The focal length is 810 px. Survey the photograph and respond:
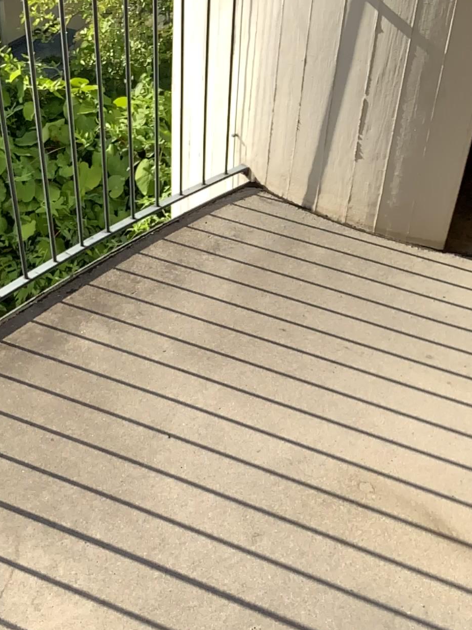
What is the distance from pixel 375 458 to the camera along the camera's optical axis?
2.06 m

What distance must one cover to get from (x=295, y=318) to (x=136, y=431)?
2.30 feet

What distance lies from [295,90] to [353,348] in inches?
41.8

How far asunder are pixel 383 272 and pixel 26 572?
1.62 meters

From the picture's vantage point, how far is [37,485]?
1.91m

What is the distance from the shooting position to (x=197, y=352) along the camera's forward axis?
2.37 metres

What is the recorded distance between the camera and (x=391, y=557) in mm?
1798

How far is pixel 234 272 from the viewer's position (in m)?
2.74

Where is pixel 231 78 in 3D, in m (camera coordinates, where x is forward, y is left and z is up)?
(3.23, 0.02, 0.92)

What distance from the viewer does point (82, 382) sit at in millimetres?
2226

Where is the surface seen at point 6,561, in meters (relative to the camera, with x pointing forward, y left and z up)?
(1.72, 0.49, -0.53)

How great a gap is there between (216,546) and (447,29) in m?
1.75

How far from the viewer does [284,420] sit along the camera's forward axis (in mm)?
2158

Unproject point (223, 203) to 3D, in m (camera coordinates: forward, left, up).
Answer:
(3.14, 0.05, 0.42)

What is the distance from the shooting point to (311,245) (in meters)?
2.93

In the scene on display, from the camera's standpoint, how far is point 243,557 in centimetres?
177

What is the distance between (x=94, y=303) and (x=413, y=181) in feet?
3.91
